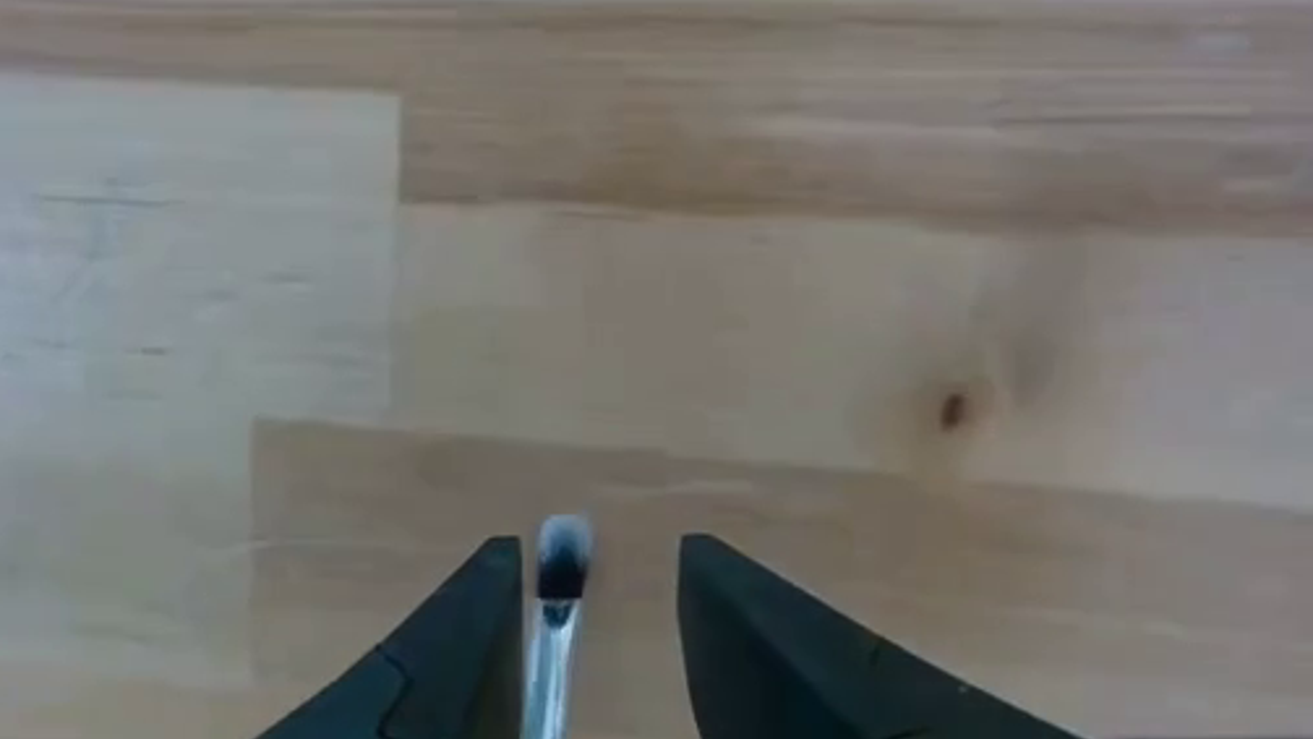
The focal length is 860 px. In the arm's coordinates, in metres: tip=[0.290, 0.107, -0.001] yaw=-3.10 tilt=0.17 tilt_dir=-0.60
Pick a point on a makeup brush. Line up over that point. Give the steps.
Makeup brush: pixel (546, 656)
Where the gripper would land: (622, 544)
Error right in the image ≈ -0.011 m
Error up in the image ≈ -0.018 m
Image right, in the arm's axes = (cos(yaw), sin(yaw)) = (cos(-3.10), sin(-3.10)) = (-0.999, -0.042)
Image up, in the arm's axes = (-sin(yaw), cos(yaw)) = (0.042, -0.999)
Move = error right × image right + error up × image up = -0.011 × (-0.999, -0.042) + (-0.018) × (0.042, -0.999) = (0.010, 0.018) m
Goal = tip + move = (0.290, 0.107) + (0.010, 0.018) = (0.300, 0.125) m
Distance to move = √(0.010² + 0.018²) = 0.021 m
Already lined up (within 0.02 m)? 0.021 ≥ 0.02, so no
